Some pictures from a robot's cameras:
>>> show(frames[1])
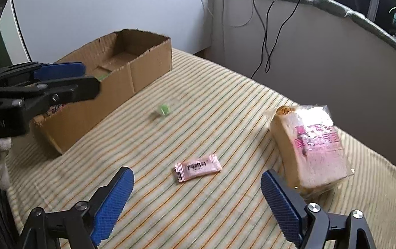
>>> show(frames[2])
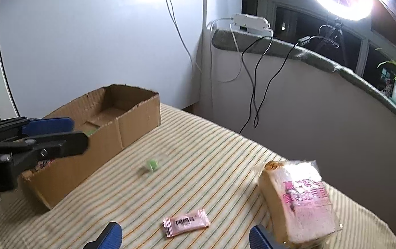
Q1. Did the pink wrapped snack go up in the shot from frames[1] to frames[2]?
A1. No.

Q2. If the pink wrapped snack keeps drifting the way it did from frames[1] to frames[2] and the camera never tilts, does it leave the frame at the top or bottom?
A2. Bottom.

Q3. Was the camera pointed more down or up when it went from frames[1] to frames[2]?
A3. Up.

